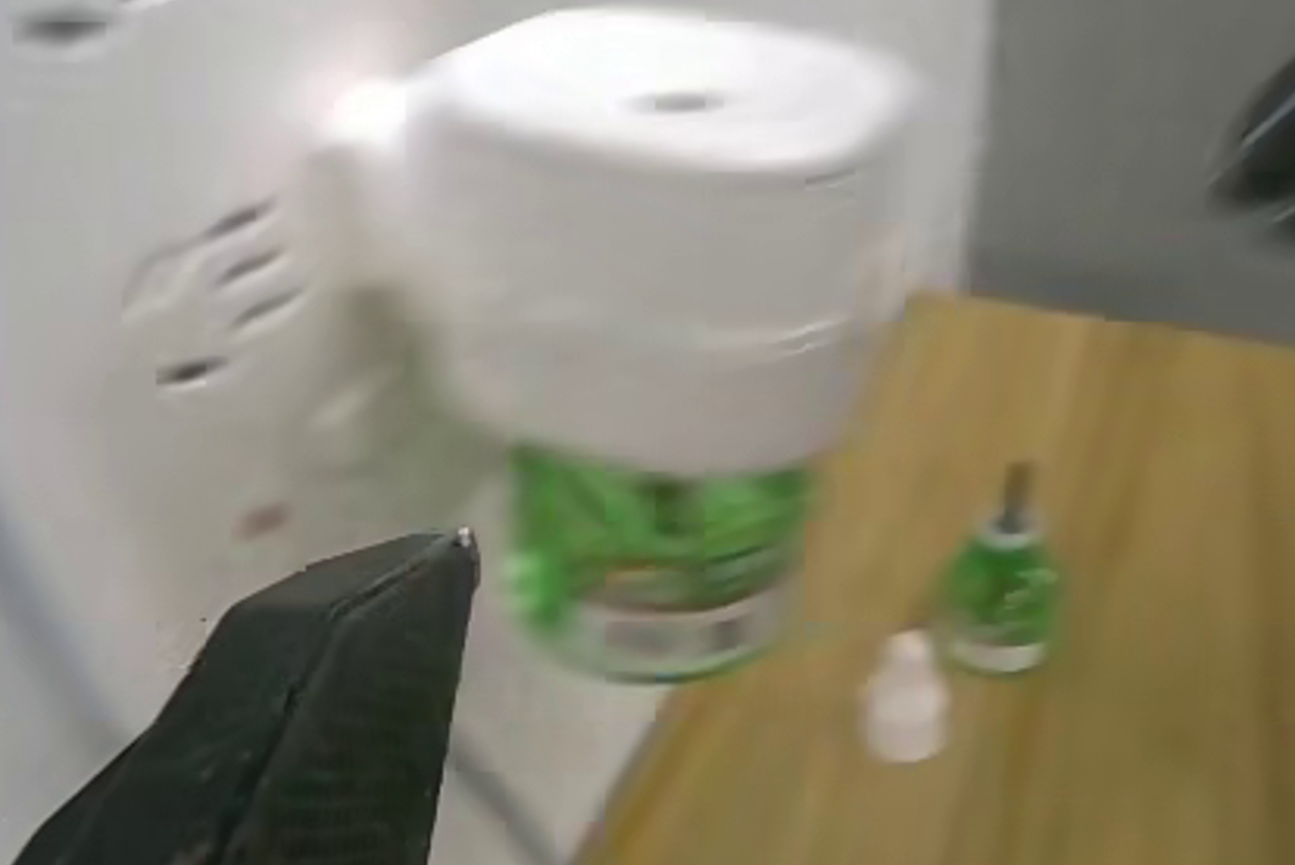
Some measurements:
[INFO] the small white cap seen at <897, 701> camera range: 38.2 centimetres
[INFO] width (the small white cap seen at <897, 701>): 2.8 centimetres
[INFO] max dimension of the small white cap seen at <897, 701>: 4.2 centimetres
